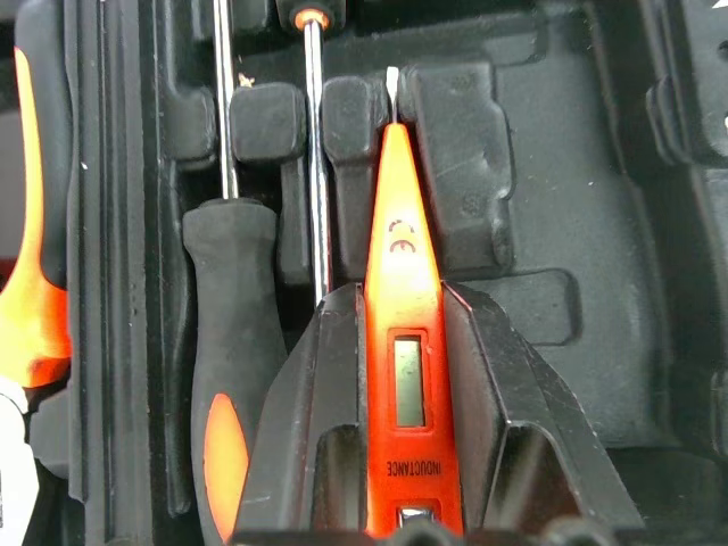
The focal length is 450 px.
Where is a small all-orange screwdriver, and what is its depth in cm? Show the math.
Pixel: (400, 342)
Endpoints: (366, 302), (441, 302)
Span in pixels = 441 - 366 = 75 px
Actual span: about 1.5 cm
Depth = focal length * actual span / span in pixels = 450 * 1.5 / 75 = 9.0 cm
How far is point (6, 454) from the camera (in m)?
0.107
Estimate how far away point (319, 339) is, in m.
0.078
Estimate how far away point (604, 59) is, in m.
0.111
